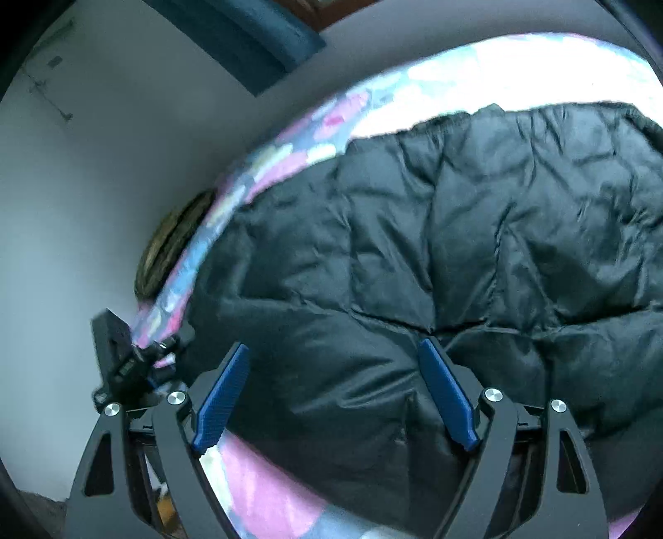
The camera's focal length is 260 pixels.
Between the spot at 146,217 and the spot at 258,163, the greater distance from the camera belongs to the spot at 146,217.
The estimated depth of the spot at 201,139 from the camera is 91.0 cm.
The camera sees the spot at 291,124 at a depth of 63.4 cm.
